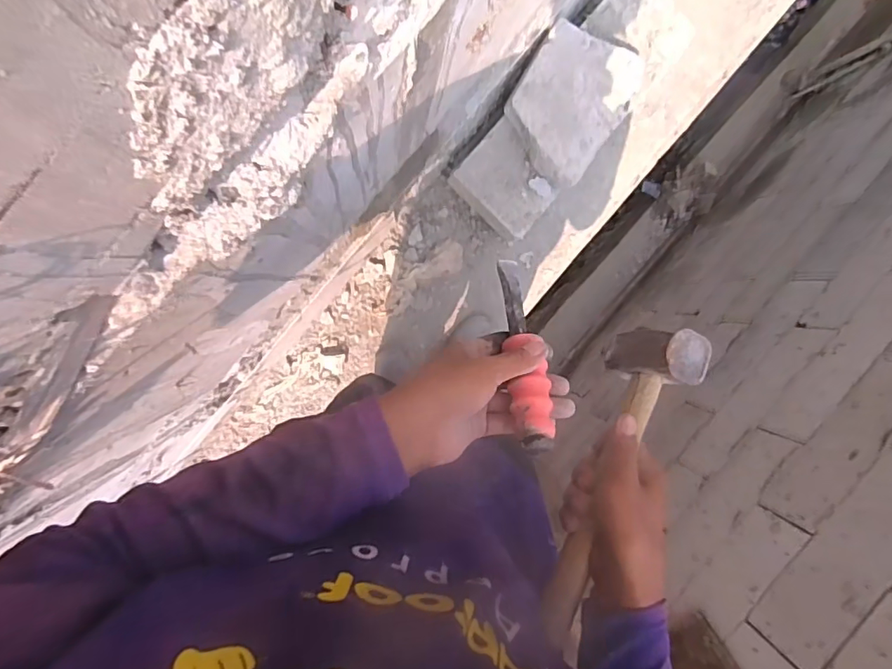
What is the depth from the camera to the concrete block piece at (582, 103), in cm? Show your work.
Edge pixels: (621, 45), (543, 178)
Physical size across the view ≈ 30.7 cm
Size in pixels = √((621 - 543)² + (178 - 45)²) = 154 px
Focal length ≈ 530 px
Distance from the camera = focal length × physical size / size in pixels = 530 × 30.7 / 154 = 105.7 cm
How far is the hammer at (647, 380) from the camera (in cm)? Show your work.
Edge pixels: (701, 334), (548, 636)
Physical size across the view ≈ 29.8 cm
Size in pixels = √((701 - 548)² + (636 - 334)²) = 339 px
Distance from the camera = focal length × physical size / size in pixels = 530 × 29.8 / 339 = 46.6 cm
